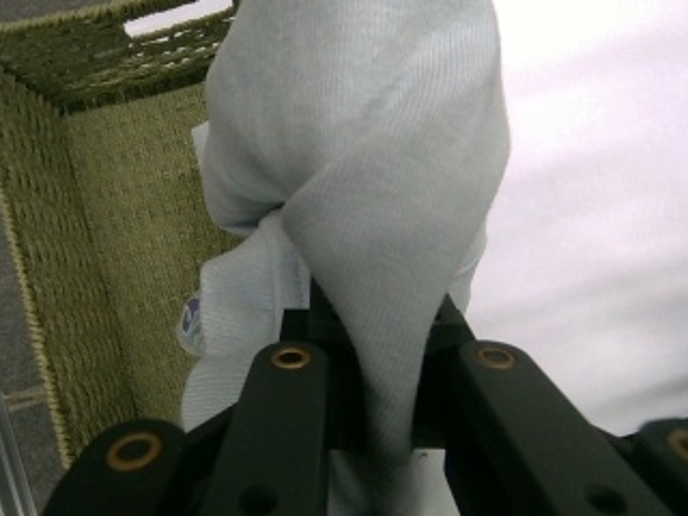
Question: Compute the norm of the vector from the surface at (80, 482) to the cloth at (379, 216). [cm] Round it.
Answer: 6 cm

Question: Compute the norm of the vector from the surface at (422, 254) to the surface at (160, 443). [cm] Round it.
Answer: 5 cm

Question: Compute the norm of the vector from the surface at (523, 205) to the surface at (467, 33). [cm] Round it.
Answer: 36 cm

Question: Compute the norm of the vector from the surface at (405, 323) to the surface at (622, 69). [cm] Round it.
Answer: 45 cm

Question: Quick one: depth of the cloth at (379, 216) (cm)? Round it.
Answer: 8 cm

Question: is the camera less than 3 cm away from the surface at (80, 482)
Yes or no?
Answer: no

